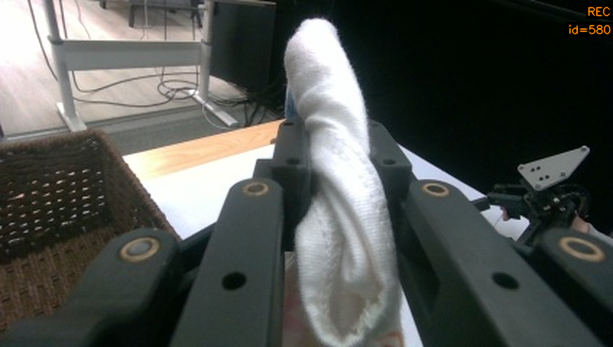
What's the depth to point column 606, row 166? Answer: 1.01 metres
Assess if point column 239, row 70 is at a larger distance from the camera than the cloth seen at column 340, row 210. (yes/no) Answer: yes
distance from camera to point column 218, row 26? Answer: 2.04 metres
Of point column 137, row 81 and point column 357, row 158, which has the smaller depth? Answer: point column 357, row 158
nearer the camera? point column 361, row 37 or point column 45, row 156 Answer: point column 45, row 156
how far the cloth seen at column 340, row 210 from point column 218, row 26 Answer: 2.26 metres
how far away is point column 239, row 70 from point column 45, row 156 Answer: 1.97 metres
